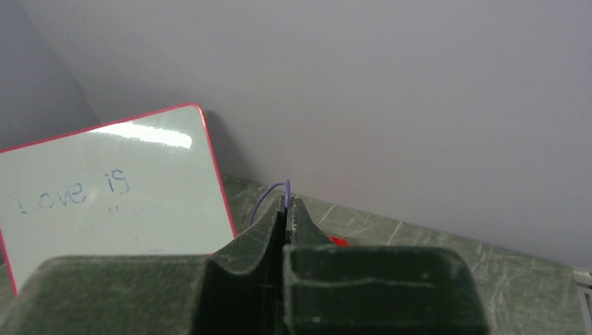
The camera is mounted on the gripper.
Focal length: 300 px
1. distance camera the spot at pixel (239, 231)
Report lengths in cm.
Approximately 66.3 centimetres
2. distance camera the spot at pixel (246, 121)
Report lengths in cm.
Approximately 61.4 centimetres
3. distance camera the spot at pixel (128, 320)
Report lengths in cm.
Approximately 3.0 centimetres
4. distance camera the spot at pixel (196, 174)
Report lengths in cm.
Approximately 58.6 centimetres
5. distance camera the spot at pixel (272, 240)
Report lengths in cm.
Approximately 9.3 centimetres
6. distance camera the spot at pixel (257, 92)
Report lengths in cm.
Approximately 55.3 centimetres
